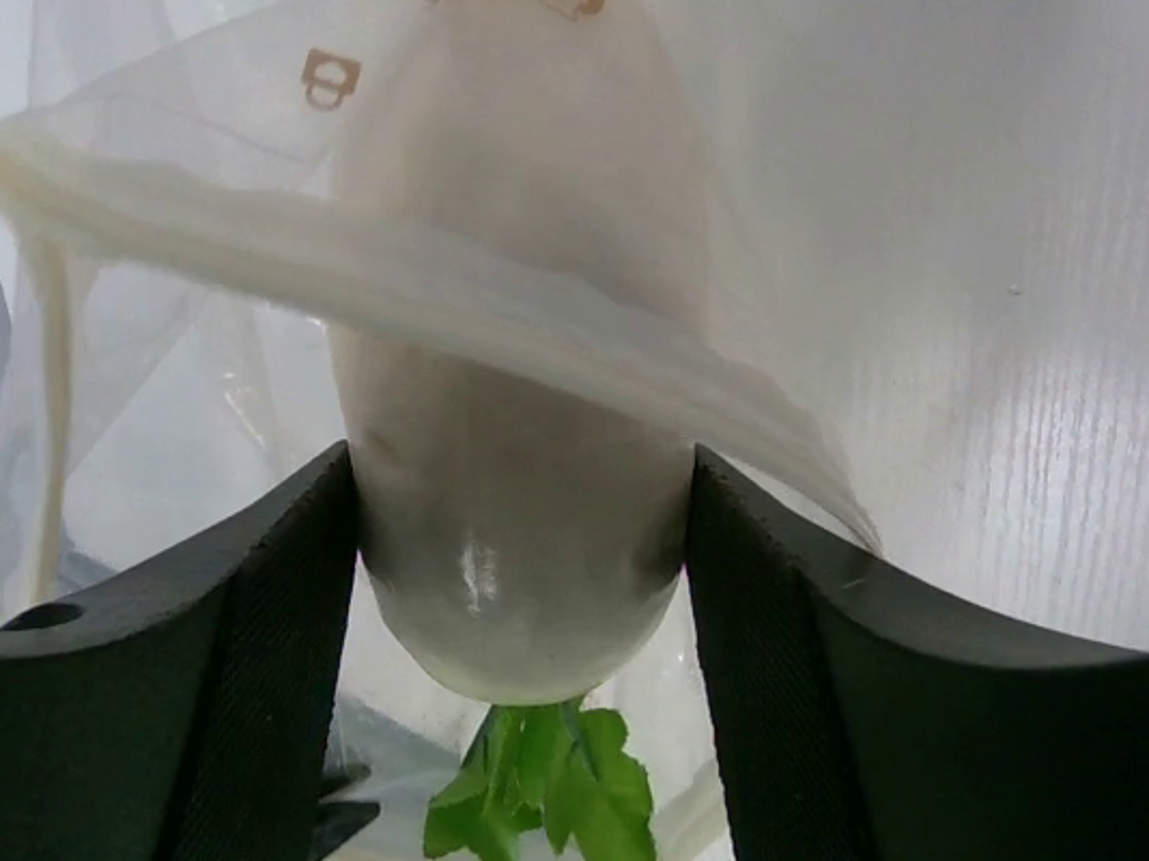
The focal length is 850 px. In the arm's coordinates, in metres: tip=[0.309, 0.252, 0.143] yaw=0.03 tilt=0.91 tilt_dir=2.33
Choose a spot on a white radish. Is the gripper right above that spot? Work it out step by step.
White radish: pixel (508, 599)
Spot straight below the gripper: (515, 505)
Offset right in the picture: about 0.017 m
Offset up in the picture: about -0.006 m
Picture right, in the arm's axes = (cos(yaw), sin(yaw)) = (cos(0.03), sin(0.03)) = (1.000, 0.030)
Picture up, in the arm's axes = (-sin(yaw), cos(yaw)) = (-0.030, 1.000)
Move = offset right * picture right + offset up * picture up = 0.017 * (1.000, 0.030) + (-0.006) * (-0.030, 1.000) = (0.017, -0.005) m
New position = tip + move = (0.309, 0.252) + (0.017, -0.005) = (0.326, 0.247) m
Length of the move = sqrt(0.017^2 + (-0.005)^2) = 0.018 m
Lined up (within 0.02 m)? 0.018 < 0.02, so yes
